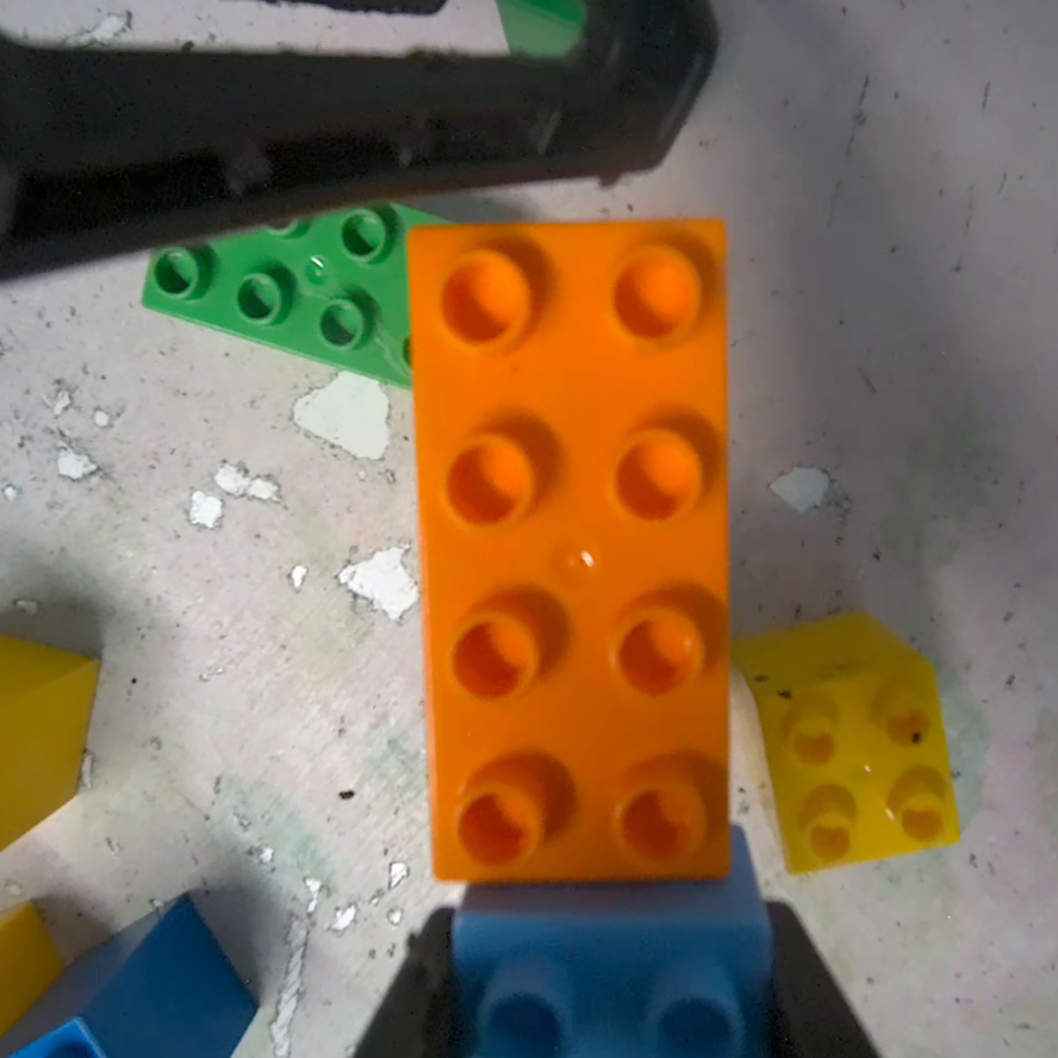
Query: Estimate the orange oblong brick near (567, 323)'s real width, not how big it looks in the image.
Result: 1.2 inches
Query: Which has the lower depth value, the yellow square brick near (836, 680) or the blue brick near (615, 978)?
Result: the blue brick
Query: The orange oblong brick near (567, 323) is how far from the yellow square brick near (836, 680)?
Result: 3.6 inches
